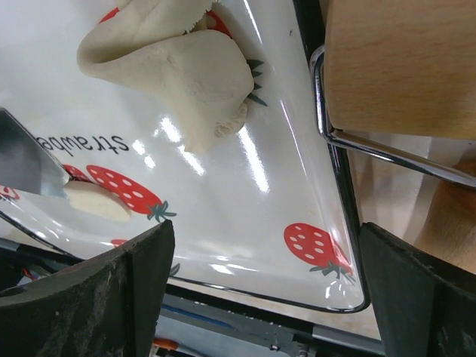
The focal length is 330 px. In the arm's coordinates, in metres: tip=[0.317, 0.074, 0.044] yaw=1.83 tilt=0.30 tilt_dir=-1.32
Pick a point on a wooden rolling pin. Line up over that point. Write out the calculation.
Wooden rolling pin: at (474, 219)
Going straight down, the gripper lands at: (283, 185)
Gap right in the image ≈ 0.072 m
Gap up in the image ≈ 0.040 m (measured parallel to the ground, though from here the point appears below the landing spot)
Image right, in the arm's axes = (cos(yaw), sin(yaw)) = (cos(1.83), sin(1.83)) = (-0.256, 0.967)
Image up, in the arm's axes = (-sin(yaw), cos(yaw)) = (-0.967, -0.256)
Move = gap right × image right + gap up × image up = 0.072 × (-0.256, 0.967) + 0.040 × (-0.967, -0.256) = (-0.057, 0.059) m
Goal = tip + move = (0.317, 0.074) + (-0.057, 0.059) = (0.260, 0.133) m
Length of the move = √((-0.057)² + 0.059²) = 0.082 m
Already lined up (within 0.02 m)? 0.082 ≥ 0.02, so no
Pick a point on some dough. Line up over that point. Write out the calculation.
Dough: at (138, 53)
Going straight down, the gripper lands at: (283, 185)
Gap right in the image ≈ -0.042 m
Gap up in the image ≈ 0.076 m
Image right, in the arm's axes = (cos(yaw), sin(yaw)) = (cos(1.83), sin(1.83)) = (-0.256, 0.967)
Image up, in the arm's axes = (-sin(yaw), cos(yaw)) = (-0.967, -0.256)
Move = gap right × image right + gap up × image up = -0.042 × (-0.256, 0.967) + 0.076 × (-0.967, -0.256) = (-0.063, -0.060) m
Goal = tip + move = (0.317, 0.074) + (-0.063, -0.060) = (0.254, 0.014) m
Length of the move = √((-0.063)² + (-0.060)²) = 0.087 m
Already lined up (within 0.02 m)? 0.087 ≥ 0.02, so no
